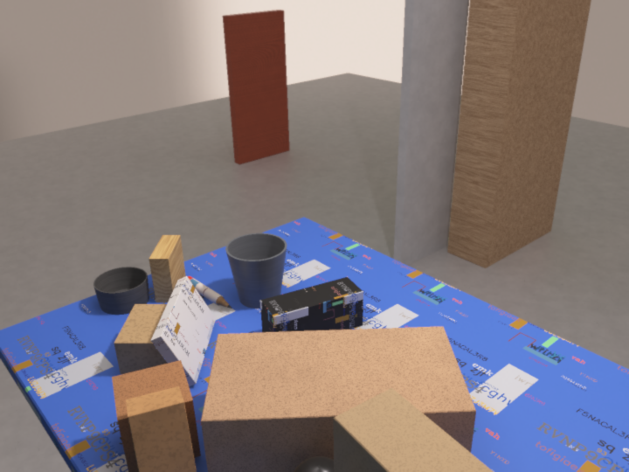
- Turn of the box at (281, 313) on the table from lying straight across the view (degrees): 26
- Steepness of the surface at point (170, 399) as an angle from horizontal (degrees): 15
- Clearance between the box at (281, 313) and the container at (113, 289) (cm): 19
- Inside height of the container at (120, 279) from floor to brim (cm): 4
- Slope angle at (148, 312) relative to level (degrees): 0
